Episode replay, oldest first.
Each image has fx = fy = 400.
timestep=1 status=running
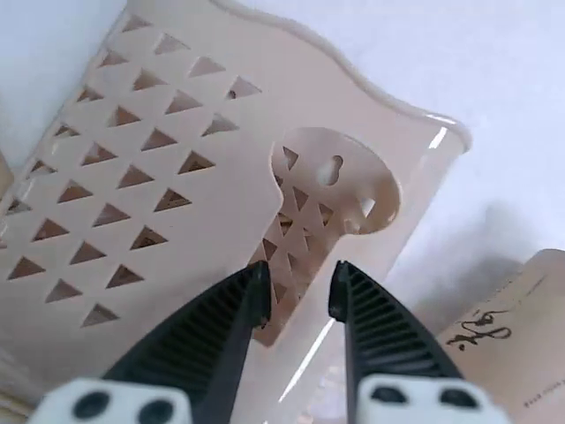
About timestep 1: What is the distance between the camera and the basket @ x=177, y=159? 6.7 in
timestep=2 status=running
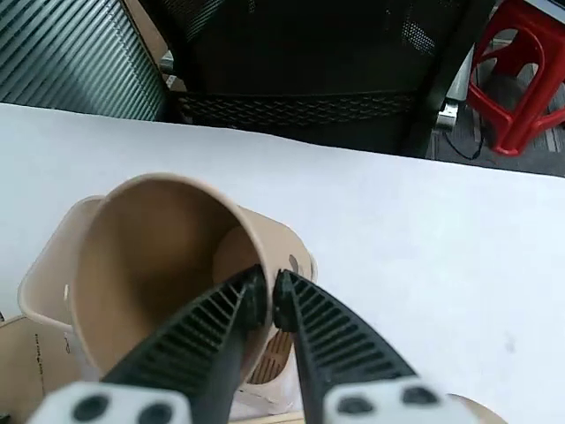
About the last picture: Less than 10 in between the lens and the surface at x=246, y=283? yes
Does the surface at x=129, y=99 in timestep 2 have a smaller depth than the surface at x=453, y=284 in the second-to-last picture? no
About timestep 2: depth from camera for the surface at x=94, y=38 40.2 in
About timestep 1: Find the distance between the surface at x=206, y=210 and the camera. 6.5 in
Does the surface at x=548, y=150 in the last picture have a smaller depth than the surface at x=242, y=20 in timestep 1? no
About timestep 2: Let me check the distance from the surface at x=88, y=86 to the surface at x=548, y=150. 57.7 in
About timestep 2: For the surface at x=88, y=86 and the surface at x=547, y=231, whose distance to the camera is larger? the surface at x=88, y=86
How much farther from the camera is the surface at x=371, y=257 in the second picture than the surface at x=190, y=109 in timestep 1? 7.9 in
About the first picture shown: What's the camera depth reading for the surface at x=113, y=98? 7.1 in
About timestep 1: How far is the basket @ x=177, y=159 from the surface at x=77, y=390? 4.4 in
